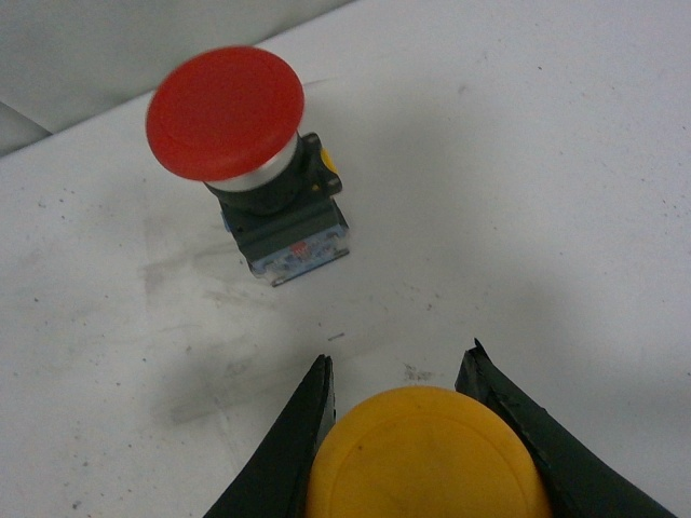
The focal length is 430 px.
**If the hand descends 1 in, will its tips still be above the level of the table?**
yes

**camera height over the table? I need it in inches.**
6.0

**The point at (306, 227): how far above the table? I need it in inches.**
1.3

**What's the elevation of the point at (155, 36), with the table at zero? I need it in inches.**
1.2

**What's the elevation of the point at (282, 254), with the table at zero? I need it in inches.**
0.9

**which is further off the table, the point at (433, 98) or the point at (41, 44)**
point at (41, 44)

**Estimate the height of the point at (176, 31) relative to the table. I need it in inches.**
1.1

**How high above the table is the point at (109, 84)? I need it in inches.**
0.7

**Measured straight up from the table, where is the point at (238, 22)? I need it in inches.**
0.7

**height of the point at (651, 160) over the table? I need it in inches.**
0.0

